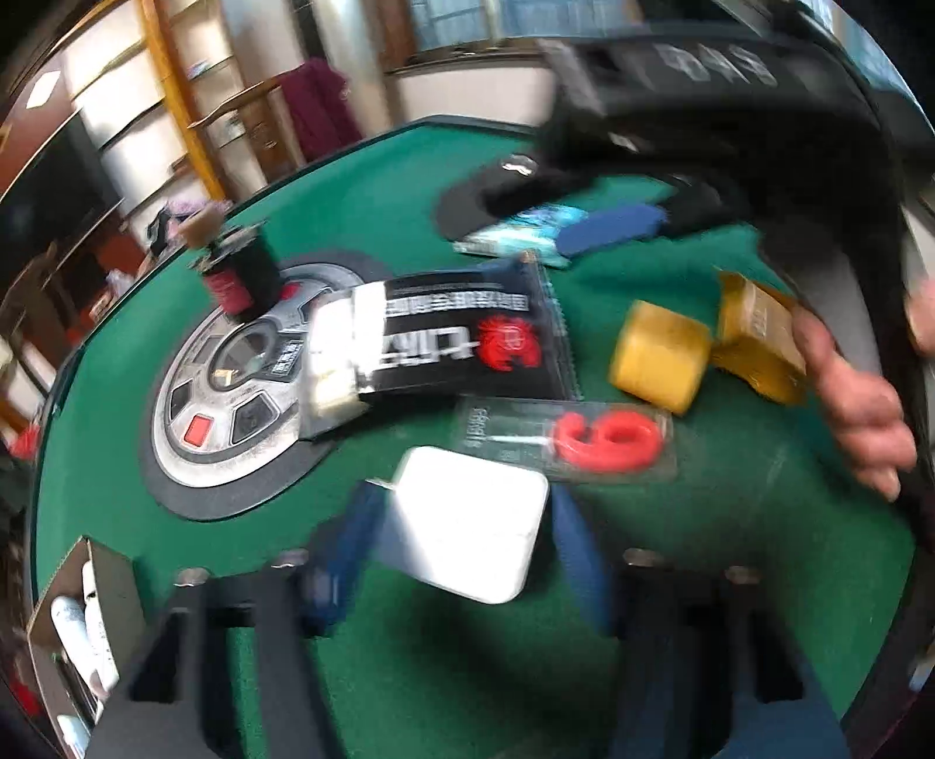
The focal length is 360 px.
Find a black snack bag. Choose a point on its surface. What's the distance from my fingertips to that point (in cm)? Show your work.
Where the fingertips would meet: at (466, 486), depth ≈ 13.1 cm
Black snack bag: at (478, 330), depth ≈ 14.3 cm
Forward = object depth - fingertip depth = 14.3 - 13.1 = 1.2 cm
Right of the fingertips ≈ 0.5 cm
Down from the fingertips ≈ -6.0 cm
Straight-line distance = sqrt(forward^2 + right^2 + down^2) = sqrt(1.2^2 + 0.5^2 + (-6.0)^2) = 6.1 cm
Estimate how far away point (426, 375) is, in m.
0.14
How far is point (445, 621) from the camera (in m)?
0.11
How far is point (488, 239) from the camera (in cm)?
21.0
